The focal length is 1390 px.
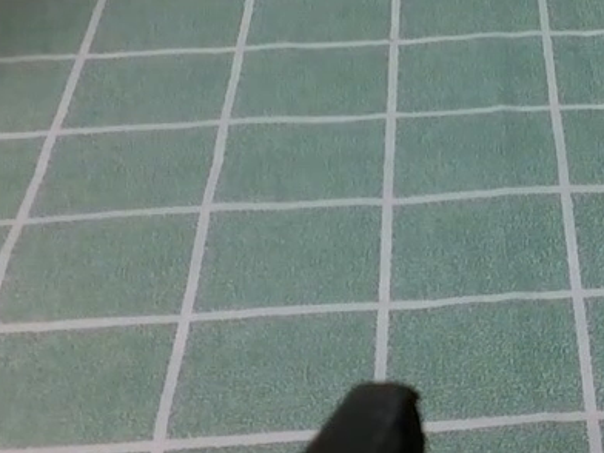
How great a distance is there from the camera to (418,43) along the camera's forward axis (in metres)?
0.44

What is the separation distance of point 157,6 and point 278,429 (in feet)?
0.64

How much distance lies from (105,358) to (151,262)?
0.03 m

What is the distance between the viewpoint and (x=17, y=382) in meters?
0.35

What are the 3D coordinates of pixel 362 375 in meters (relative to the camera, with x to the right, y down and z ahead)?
(0.014, 0.035, 0.334)

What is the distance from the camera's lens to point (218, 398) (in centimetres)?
33.5

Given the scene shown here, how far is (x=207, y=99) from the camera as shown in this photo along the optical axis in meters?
0.43

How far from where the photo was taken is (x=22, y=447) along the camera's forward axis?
33.2 centimetres

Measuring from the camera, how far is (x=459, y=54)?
43.4 centimetres

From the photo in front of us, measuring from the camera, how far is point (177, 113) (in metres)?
0.42

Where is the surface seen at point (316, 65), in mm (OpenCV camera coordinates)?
(4, -50, 438)

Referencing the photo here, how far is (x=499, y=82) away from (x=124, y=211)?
0.12 m

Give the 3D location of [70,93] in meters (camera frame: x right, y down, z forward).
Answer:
(-0.069, -0.041, 0.441)

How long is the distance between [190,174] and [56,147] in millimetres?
44

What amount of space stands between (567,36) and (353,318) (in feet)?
0.46

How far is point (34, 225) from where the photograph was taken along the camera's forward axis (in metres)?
0.39

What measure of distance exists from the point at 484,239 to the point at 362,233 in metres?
0.03

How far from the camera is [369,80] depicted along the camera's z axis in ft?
1.40
